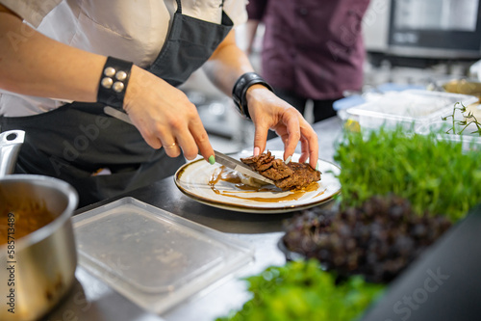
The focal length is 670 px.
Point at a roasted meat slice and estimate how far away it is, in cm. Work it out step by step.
Pixel: (283, 171)
Edge pixels: (240, 159), (318, 179)
Apparent span = √((318 − 240)² + (179 − 159)²) = 81 px
True span ≈ 13.2 cm
Distance = focal length × true span ÷ apparent span = 670 × 13.2 ÷ 81 = 109.2 cm
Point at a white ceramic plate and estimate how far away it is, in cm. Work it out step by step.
Pixel: (254, 199)
Edge pixels: (175, 183), (339, 191)
Apparent span = √((339 − 175)² + (191 − 183)²) = 164 px
True span ≈ 26.3 cm
Distance = focal length × true span ÷ apparent span = 670 × 26.3 ÷ 164 = 107.4 cm
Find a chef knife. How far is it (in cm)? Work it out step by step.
Pixel: (219, 156)
Edge pixels: (104, 108), (273, 183)
Apparent span = √((273 − 104)² + (183 − 108)²) = 185 px
True span ≈ 30.1 cm
Distance = focal length × true span ÷ apparent span = 670 × 30.1 ÷ 185 = 109.0 cm
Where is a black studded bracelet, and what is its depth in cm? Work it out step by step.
Pixel: (113, 82)
Edge pixels: (109, 105), (119, 59)
Apparent span = √((119 − 109)² + (105 − 59)²) = 47 px
True span ≈ 7.0 cm
Distance = focal length × true span ÷ apparent span = 670 × 7.0 ÷ 47 = 99.8 cm
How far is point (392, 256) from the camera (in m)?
0.758
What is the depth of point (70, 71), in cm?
99.0
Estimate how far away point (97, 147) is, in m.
1.273
